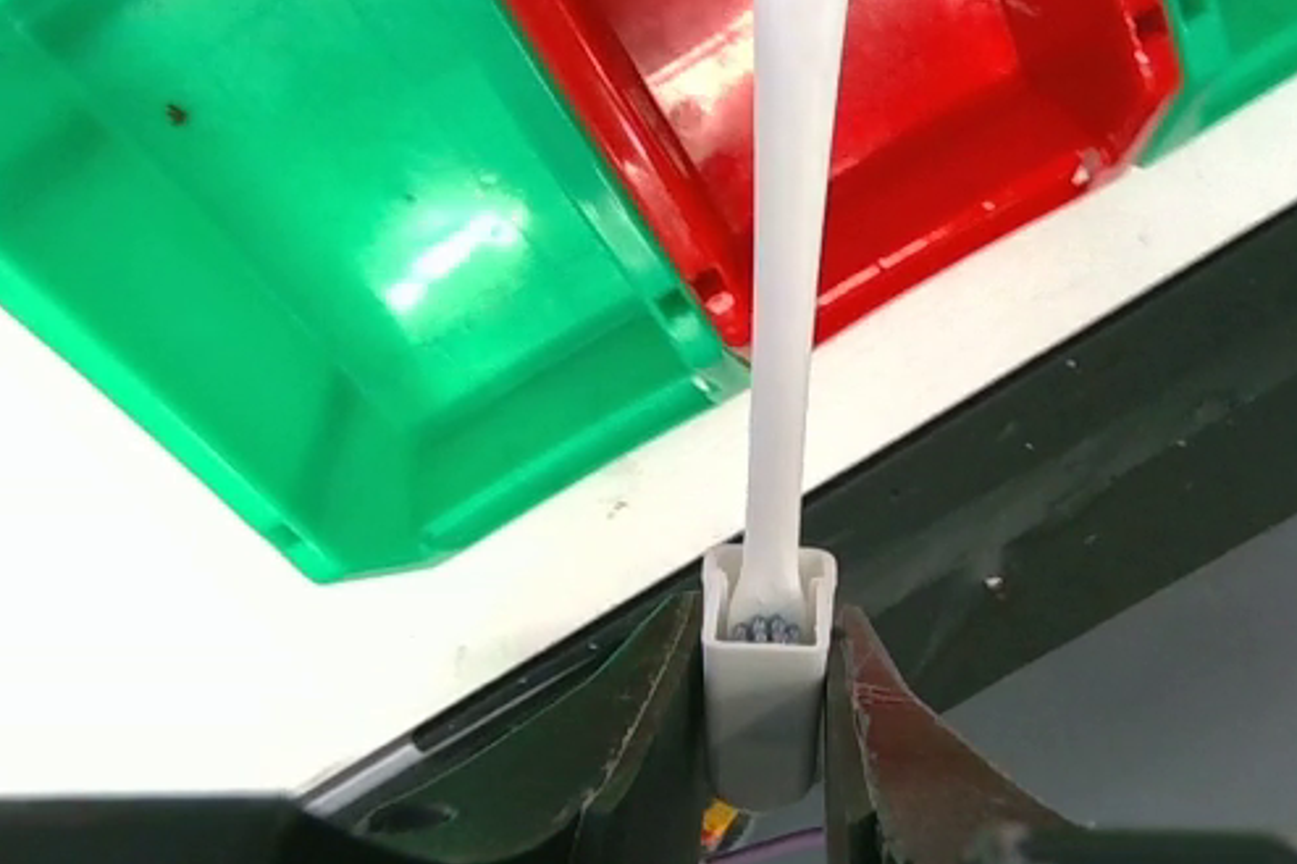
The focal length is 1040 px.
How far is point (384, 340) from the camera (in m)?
0.31
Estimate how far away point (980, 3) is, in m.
0.29
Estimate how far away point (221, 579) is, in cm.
34.5
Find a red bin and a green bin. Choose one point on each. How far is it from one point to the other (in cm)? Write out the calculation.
Red bin: at (1012, 66), depth ≈ 29.7 cm
Green bin: at (284, 185), depth ≈ 27.7 cm
Offset in the image plane ≈ 20.5 cm
Depth offset = 29.7 - 27.7 = 2.0 cm
Straight-line distance = sqrt(offset in the image plane^2 + depth offset^2) = sqrt(20.5^2 + 2.0^2) = 20.6 cm
